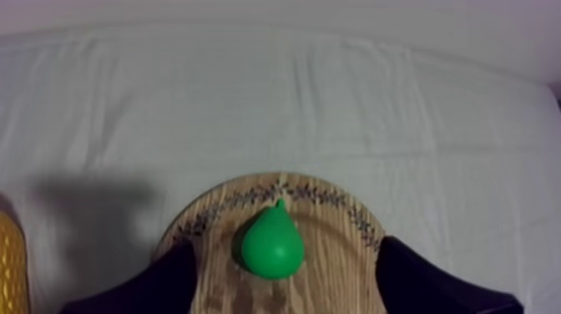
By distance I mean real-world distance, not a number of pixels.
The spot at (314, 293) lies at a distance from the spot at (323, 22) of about 417 millimeters.
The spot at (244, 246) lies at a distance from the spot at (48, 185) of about 265 millimeters.
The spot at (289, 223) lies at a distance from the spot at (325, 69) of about 275 millimeters.
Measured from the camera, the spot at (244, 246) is 360 millimeters away.
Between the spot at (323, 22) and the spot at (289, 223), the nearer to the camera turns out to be the spot at (289, 223).
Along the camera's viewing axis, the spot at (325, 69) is 519 millimeters out.
